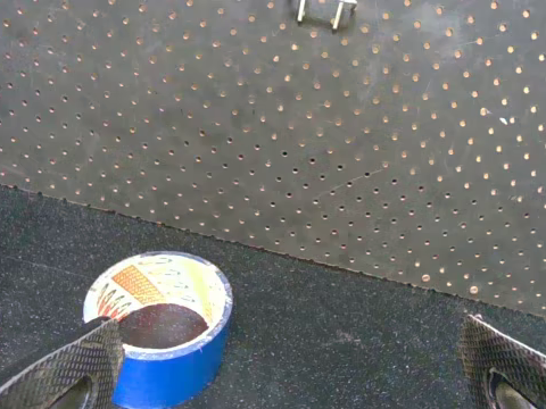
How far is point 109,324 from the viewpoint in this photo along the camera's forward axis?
9.4 centimetres

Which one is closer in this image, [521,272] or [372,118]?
[372,118]

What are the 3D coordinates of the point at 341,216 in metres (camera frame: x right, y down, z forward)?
(0.067, 0.012, 0.358)

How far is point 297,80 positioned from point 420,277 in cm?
23.1

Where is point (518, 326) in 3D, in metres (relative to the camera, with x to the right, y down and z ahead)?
(0.245, 0.122, 0.356)

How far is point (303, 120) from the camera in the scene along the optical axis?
12.90 inches

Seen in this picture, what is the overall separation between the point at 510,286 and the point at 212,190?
316mm

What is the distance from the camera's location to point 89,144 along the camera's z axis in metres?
0.363

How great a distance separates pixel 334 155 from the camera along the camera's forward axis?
0.336 metres

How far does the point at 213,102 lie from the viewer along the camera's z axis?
332mm

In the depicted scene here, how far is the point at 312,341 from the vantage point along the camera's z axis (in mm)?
292

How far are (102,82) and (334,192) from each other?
0.758ft

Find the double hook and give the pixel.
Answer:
(338, 15)

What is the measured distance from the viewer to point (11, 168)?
1.261 feet

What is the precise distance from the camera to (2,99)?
1.171ft

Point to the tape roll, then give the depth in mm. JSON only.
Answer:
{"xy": [159, 324], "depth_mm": 280}

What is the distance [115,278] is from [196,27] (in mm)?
208

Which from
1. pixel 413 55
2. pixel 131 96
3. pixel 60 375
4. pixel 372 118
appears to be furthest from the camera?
pixel 131 96

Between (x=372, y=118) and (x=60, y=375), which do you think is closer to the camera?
(x=60, y=375)
